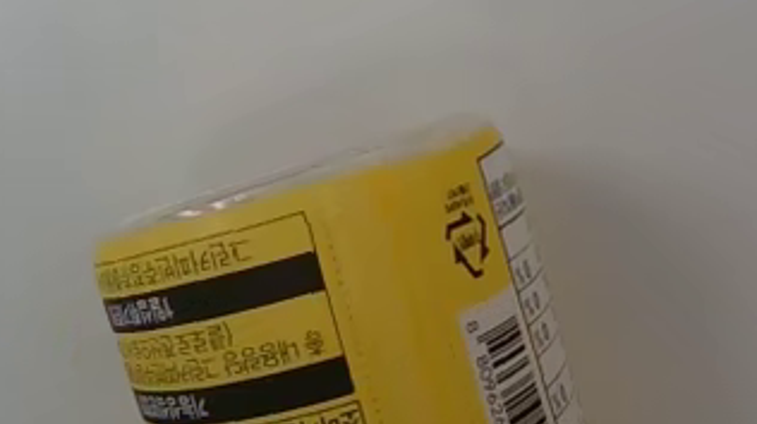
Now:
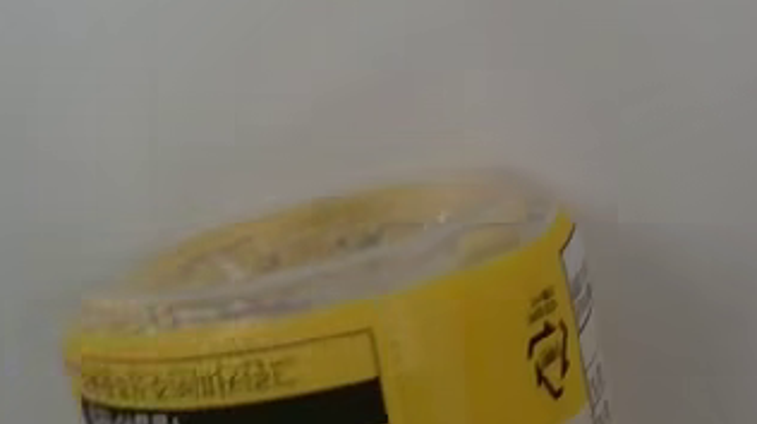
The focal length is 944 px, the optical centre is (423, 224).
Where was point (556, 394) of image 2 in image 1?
[477, 273]
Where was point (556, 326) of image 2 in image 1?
[474, 218]
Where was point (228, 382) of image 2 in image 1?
[199, 262]
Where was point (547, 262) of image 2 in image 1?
[464, 165]
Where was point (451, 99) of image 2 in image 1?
[426, 69]
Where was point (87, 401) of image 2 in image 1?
[106, 300]
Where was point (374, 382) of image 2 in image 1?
[311, 254]
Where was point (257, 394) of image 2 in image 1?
[221, 269]
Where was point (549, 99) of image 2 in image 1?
[511, 62]
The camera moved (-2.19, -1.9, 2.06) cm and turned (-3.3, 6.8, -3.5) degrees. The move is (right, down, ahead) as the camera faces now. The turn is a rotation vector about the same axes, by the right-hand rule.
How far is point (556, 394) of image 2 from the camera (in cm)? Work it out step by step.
Same point in image 1: (477, 273)
Lens distortion: small
With the camera's turn undone = (477, 273) rotated by (3.3, -6.8, 3.5) degrees = (363, 218)
Parallax in x = 363 - 556 = -193 px
Pixels from centre = 363 - 423 = -60 px
Depth = (focal length * move right - pixels from centre * move ahead) / parallax = (944 * (-2.19) - (-60) * 2.06) / (-193) = (-2067.36 - (-123.6)) / (-193) = -1943.76 / (-193) = 10.1 cm
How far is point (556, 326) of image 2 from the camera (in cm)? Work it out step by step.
Same point in image 1: (474, 218)
Lens distortion: small
With the camera's turn undone = (474, 218) rotated by (3.3, -6.8, 3.5) degrees = (364, 163)
Parallax in x = 364 - 556 = -192 px
Pixels from centre = 364 - 423 = -59 px
Depth = (focal length * move right - pixels from centre * move ahead) / parallax = (944 * (-2.19) - (-59) * 2.06) / (-192) = (-2067.36 - (-121.54)) / (-192) = -1945.82 / (-192) = 10.1 cm
